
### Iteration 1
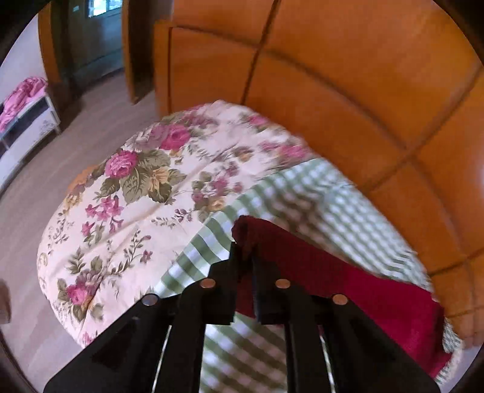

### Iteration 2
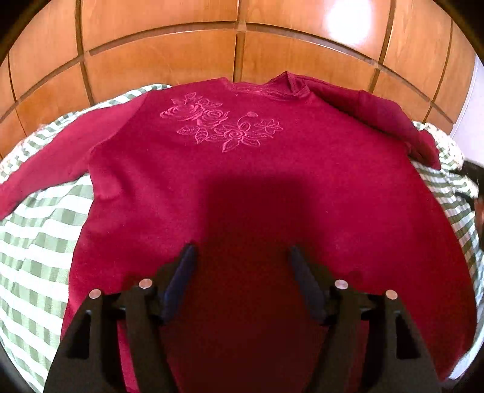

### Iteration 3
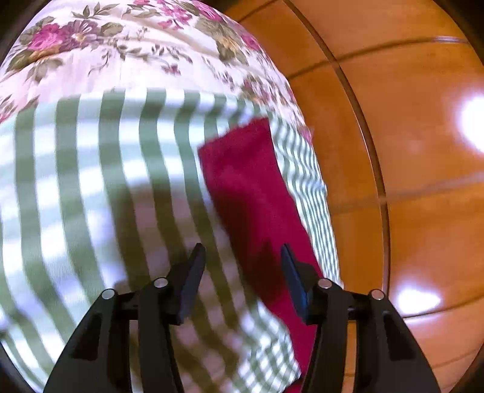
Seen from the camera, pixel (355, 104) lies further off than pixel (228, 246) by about 21.9cm.
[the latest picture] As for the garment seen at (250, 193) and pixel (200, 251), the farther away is the garment seen at (250, 193).
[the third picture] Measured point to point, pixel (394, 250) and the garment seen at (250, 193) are 44.9cm apart.
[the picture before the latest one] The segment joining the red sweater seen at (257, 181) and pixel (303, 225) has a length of 4.8cm.
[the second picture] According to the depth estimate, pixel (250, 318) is 8.9cm from the camera.
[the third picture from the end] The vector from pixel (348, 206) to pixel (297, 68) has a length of 26.7cm.
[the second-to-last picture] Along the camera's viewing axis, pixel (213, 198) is 13.1cm out.
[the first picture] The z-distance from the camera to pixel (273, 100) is 34.1cm.
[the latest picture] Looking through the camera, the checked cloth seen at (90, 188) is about 6.3cm away.
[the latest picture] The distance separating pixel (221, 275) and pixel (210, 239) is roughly 2.5cm.
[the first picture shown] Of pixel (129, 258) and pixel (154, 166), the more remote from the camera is pixel (154, 166).
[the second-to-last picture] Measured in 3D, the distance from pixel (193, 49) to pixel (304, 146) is 31.3cm.
